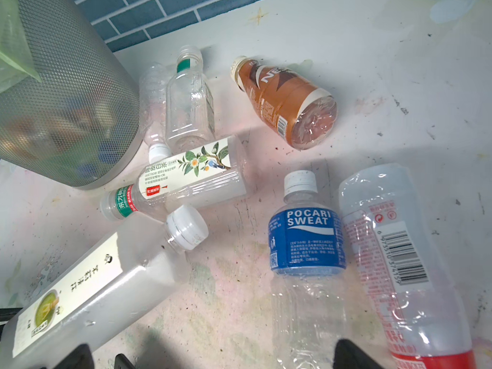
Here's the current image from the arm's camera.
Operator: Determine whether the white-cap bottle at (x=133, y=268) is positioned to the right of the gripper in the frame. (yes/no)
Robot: no
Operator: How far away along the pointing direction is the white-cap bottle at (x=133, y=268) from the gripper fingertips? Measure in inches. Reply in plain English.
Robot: The axial distance from the jaws to the white-cap bottle at (x=133, y=268) is 2.5 inches.
